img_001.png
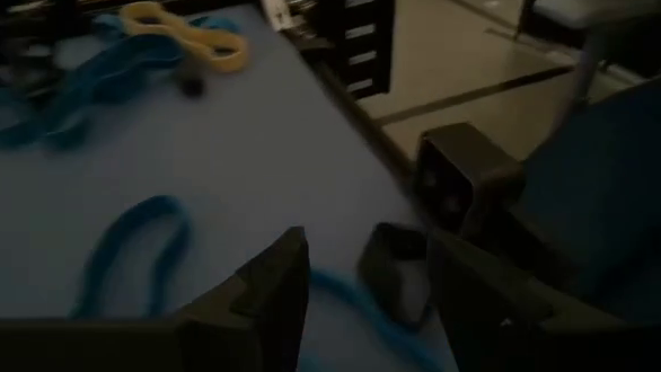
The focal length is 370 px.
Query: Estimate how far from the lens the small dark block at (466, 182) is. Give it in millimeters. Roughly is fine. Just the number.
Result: 160
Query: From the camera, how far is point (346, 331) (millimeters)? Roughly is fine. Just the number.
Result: 160
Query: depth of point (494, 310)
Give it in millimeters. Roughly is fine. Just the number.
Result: 69
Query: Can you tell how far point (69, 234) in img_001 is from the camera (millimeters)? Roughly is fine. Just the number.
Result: 216
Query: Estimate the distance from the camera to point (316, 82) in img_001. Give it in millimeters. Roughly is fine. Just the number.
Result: 320
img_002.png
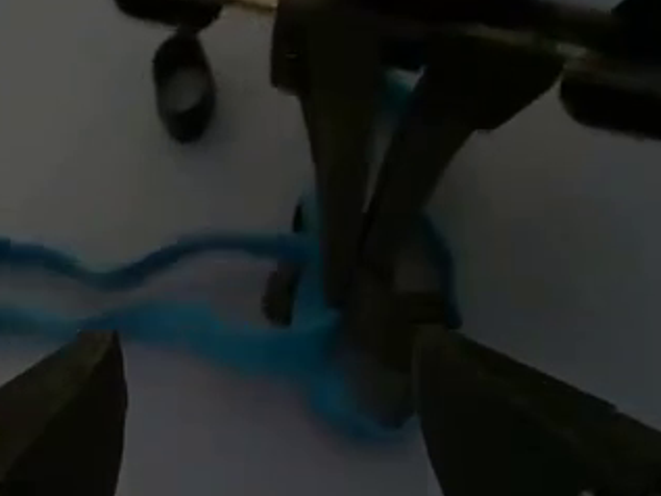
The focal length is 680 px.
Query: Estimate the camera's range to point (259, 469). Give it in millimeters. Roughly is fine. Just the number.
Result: 203
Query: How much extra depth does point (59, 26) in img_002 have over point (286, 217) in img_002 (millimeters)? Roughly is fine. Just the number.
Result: 73
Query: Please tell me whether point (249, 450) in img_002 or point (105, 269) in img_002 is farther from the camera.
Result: point (105, 269) in img_002
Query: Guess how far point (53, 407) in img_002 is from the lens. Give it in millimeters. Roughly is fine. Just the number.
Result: 71
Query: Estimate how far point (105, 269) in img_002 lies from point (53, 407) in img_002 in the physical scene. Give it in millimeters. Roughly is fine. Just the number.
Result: 180
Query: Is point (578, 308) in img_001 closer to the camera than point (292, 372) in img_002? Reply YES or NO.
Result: YES.
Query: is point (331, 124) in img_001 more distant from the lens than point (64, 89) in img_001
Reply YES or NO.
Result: NO.
